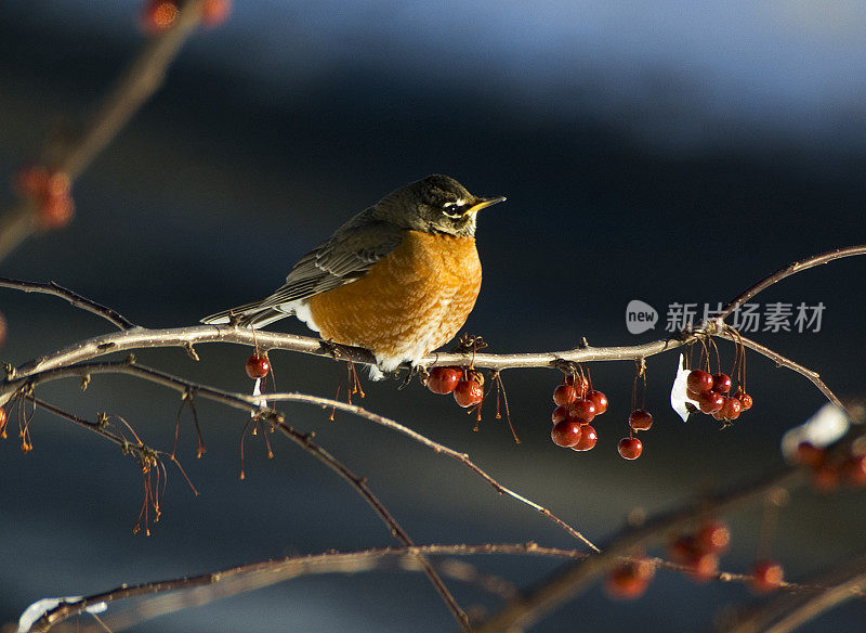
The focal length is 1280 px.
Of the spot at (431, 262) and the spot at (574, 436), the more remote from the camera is the spot at (431, 262).
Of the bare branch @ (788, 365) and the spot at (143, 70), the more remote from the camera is the bare branch @ (788, 365).
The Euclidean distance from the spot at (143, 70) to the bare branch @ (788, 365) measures 18 inches.
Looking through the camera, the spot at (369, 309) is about 39 inches away.
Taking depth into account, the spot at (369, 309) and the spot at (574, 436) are 9 inches apart.
